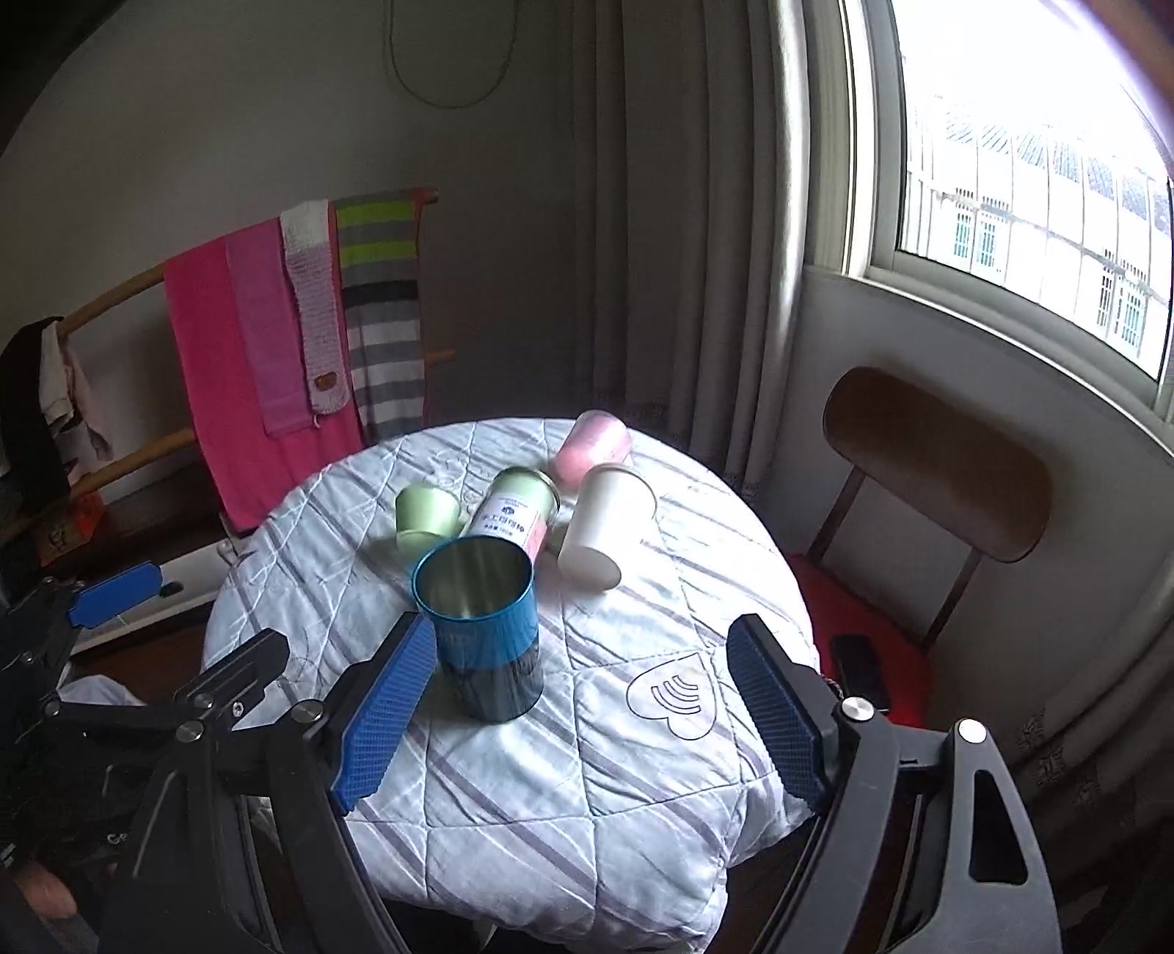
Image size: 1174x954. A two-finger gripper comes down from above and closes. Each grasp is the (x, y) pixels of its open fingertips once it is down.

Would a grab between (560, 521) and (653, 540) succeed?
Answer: Yes

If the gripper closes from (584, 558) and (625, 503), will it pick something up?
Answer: No

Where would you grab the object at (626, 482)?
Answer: [[561, 520], [653, 539]]

